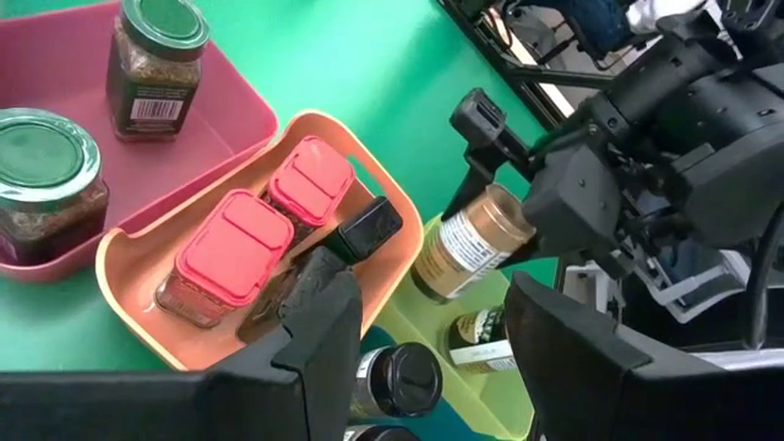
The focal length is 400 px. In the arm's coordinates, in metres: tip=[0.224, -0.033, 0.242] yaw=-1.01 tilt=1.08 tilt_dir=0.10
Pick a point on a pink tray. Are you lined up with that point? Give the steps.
Pink tray: pixel (53, 43)
Spot straight below the gripper: (192, 397)
Offset right in the picture ≈ -0.145 m
Offset up in the picture ≈ 0.183 m
Picture right, in the arm's axes = (cos(yaw), sin(yaw)) = (cos(-1.01), sin(-1.01)) = (0.532, -0.847)
Picture up, in the arm's axes = (-sin(yaw), cos(yaw)) = (0.847, 0.532)
Move = offset right × picture right + offset up × picture up = -0.145 × (0.532, -0.847) + 0.183 × (0.847, 0.532) = (0.078, 0.220) m
New position = tip + move = (0.224, -0.033) + (0.078, 0.220) = (0.302, 0.187) m
Distance to move = √(0.078² + 0.220²) = 0.233 m
Lined up (within 0.02 m)? 0.233 ≥ 0.02, so no
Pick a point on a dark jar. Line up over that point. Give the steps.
Dark jar: pixel (162, 31)
Spot straight below the gripper: (192, 397)
Offset right in the picture ≈ -0.093 m
Offset up in the picture ≈ 0.169 m
Picture right, in the arm's axes = (cos(yaw), sin(yaw)) = (cos(-1.01), sin(-1.01)) = (0.532, -0.847)
Picture up, in the arm's axes = (-sin(yaw), cos(yaw)) = (0.847, 0.532)
Move = offset right × picture right + offset up × picture up = -0.093 × (0.532, -0.847) + 0.169 × (0.847, 0.532) = (0.094, 0.169) m
New position = tip + move = (0.224, -0.033) + (0.094, 0.169) = (0.318, 0.136) m
Distance to move = √(0.094² + 0.169²) = 0.193 m
Lined up to begin with (within 0.02 m)? 0.193 ≥ 0.02, so no
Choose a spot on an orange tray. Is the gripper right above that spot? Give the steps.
Orange tray: pixel (135, 259)
Spot straight below the gripper: (192, 397)
Offset right in the picture ≈ -0.060 m
Offset up in the picture ≈ 0.071 m
Picture right, in the arm's axes = (cos(yaw), sin(yaw)) = (cos(-1.01), sin(-1.01)) = (0.532, -0.847)
Picture up, in the arm's axes = (-sin(yaw), cos(yaw)) = (0.847, 0.532)
Move = offset right × picture right + offset up × picture up = -0.060 × (0.532, -0.847) + 0.071 × (0.847, 0.532) = (0.028, 0.089) m
New position = tip + move = (0.224, -0.033) + (0.028, 0.089) = (0.252, 0.056) m
Distance to move = √(0.028² + 0.089²) = 0.093 m
Lined up (within 0.02 m)? 0.093 ≥ 0.02, so no
